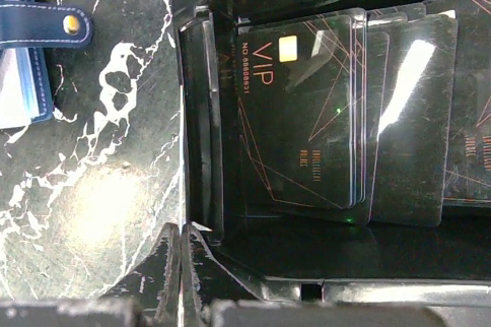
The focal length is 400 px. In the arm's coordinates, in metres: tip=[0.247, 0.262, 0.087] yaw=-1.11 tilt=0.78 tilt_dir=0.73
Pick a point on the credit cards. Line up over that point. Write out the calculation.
Credit cards: at (299, 110)
Going straight down, the gripper lands at: (218, 203)
Error right in the picture ≈ 0.042 m
Error up in the picture ≈ 0.048 m
Picture right, in the arm's axes = (cos(yaw), sin(yaw)) = (cos(-1.11), sin(-1.11)) = (0.445, -0.896)
Picture up, in the arm's axes = (-sin(yaw), cos(yaw)) = (0.896, 0.445)
Move = error right × picture right + error up × picture up = 0.042 × (0.445, -0.896) + 0.048 × (0.896, 0.445) = (0.062, -0.016) m
New position = tip + move = (0.247, 0.262) + (0.062, -0.016) = (0.309, 0.246) m
Distance to move = √(0.062² + (-0.016)²) = 0.064 m
Already lined up (within 0.02 m)? 0.064 ≥ 0.02, so no
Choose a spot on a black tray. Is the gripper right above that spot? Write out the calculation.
Black tray: at (198, 140)
Going straight down, the gripper lands at: (218, 203)
Error right in the picture ≈ 0.002 m
Error up in the picture ≈ 0.035 m
Picture right, in the arm's axes = (cos(yaw), sin(yaw)) = (cos(-1.11), sin(-1.11)) = (0.445, -0.896)
Picture up, in the arm's axes = (-sin(yaw), cos(yaw)) = (0.896, 0.445)
Move = error right × picture right + error up × picture up = 0.002 × (0.445, -0.896) + 0.035 × (0.896, 0.445) = (0.032, 0.014) m
New position = tip + move = (0.247, 0.262) + (0.032, 0.014) = (0.279, 0.276) m
Distance to move = √(0.032² + 0.014²) = 0.035 m
Lined up (within 0.02 m)? 0.035 ≥ 0.02, so no
